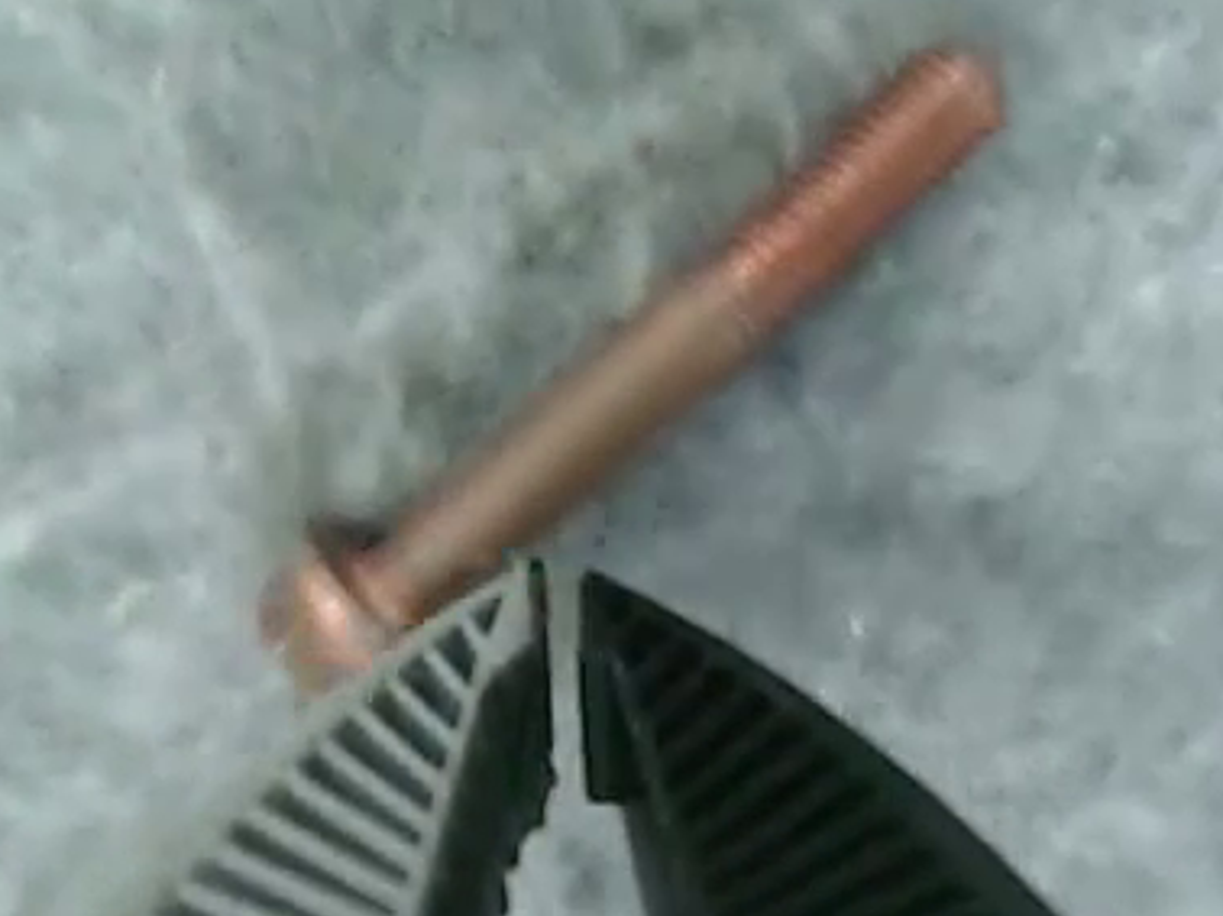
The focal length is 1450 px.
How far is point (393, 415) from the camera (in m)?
0.127
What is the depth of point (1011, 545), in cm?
13.2
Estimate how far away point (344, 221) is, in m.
0.123
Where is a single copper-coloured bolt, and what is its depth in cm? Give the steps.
Position in the image: (645, 373)
Edge pixels: (278, 648), (999, 83)
Apparent size = sqrt((999 - 278)**2 + (648 - 83)**2) = 916 px
Physical size ~ 7.9 cm
Distance = focal length * physical size / apparent size = 1450 * 7.9 / 916 = 12.5 cm
